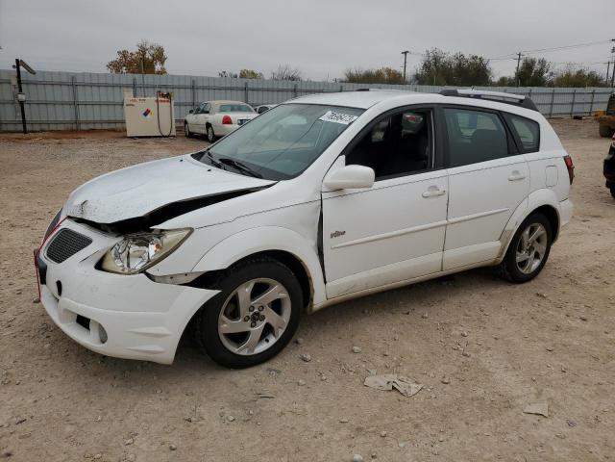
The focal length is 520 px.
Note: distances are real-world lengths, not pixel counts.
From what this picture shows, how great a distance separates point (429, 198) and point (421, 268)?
0.55 meters

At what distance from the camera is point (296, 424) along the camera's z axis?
282 cm

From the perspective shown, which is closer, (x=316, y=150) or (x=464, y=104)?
(x=316, y=150)

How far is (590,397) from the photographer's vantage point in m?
3.17

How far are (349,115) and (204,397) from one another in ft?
7.07

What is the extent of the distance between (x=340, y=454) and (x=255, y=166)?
2.01 m

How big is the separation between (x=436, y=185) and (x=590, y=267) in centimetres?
264

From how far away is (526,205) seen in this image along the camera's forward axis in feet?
15.1

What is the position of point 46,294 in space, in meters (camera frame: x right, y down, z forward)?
(-1.67, 0.40, 3.34)

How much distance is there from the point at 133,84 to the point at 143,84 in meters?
0.49

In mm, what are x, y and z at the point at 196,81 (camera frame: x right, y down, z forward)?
(-5394, -7262, 25359)

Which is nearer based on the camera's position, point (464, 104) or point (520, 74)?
point (464, 104)

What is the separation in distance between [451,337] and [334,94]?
2204 millimetres

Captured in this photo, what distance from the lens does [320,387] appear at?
319cm

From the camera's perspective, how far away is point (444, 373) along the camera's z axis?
11.1 feet

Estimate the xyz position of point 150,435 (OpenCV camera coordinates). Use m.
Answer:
(-0.81, 1.05, 2.69)

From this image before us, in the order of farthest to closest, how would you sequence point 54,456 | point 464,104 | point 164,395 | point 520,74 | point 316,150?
1. point 520,74
2. point 464,104
3. point 316,150
4. point 164,395
5. point 54,456

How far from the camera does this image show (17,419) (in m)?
2.77

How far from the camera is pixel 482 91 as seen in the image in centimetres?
469

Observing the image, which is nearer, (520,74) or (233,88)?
(233,88)

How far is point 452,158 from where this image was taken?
411 centimetres

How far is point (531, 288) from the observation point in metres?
4.88

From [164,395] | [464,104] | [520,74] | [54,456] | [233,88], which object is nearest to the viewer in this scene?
[54,456]
